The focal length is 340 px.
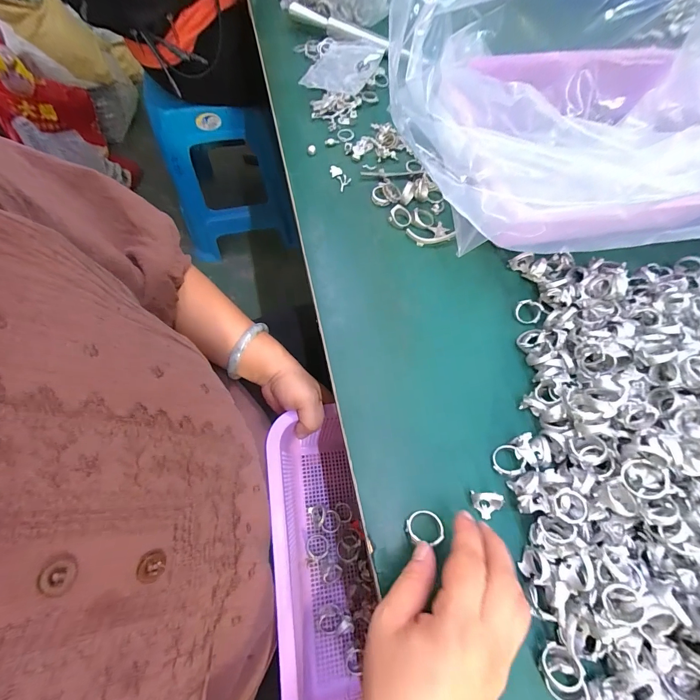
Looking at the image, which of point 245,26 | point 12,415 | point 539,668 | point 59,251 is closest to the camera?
point 12,415

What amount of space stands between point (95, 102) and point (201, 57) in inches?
34.96

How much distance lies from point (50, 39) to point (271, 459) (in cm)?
145.2

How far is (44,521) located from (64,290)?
103 mm

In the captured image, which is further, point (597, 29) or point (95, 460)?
point (597, 29)

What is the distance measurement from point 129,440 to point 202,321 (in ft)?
0.62

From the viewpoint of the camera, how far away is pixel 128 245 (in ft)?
0.95

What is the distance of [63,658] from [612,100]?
0.61 m

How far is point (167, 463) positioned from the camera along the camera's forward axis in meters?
0.18

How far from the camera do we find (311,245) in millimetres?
367

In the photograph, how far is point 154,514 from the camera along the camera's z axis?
0.17 m

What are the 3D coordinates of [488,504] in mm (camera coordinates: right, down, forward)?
(110, 123, 271)

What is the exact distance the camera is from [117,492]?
0.520 ft

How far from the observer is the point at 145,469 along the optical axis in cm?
16.9

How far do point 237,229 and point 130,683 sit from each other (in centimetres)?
110.1

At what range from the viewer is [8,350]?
142 mm

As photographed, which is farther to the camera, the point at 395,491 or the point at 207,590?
the point at 395,491

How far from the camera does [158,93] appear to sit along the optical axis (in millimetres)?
746

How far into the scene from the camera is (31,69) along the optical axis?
0.98 metres

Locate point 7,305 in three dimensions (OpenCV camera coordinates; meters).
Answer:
(-0.146, -0.019, 0.146)

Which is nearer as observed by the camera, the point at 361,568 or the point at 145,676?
the point at 145,676

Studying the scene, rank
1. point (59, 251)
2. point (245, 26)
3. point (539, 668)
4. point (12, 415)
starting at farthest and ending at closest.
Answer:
point (245, 26) > point (539, 668) > point (59, 251) > point (12, 415)

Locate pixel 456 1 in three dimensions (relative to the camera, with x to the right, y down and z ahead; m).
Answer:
(0.091, -0.297, 0.290)
